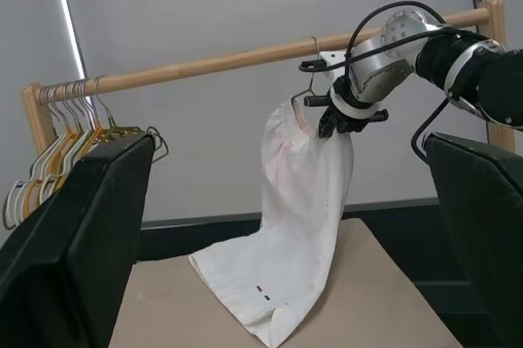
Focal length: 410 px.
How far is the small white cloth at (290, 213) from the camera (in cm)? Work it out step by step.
Actual size ~ 27.1 cm
Edge pixels: (233, 314), (337, 132)
Size in pixels = sqrt((337 - 233)**2 + (314 - 132)**2) = 210 px
Distance from the camera = focal length * actual size / size in pixels = 410 * 27.1 / 210 = 52.9 cm
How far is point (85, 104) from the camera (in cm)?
71.6
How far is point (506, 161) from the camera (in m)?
0.075
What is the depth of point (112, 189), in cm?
7.3
